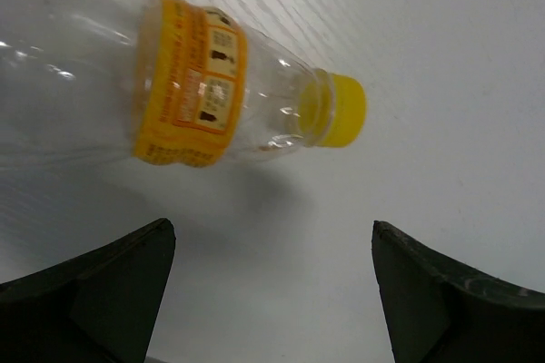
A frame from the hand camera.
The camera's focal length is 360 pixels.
### Figure out whether the yellow-capped bottle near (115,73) lies left or right of the hand.
Left

### Along the gripper's forward direction, how far do the fingertips have left to the yellow-capped bottle, in cm?
Roughly 4.6 cm

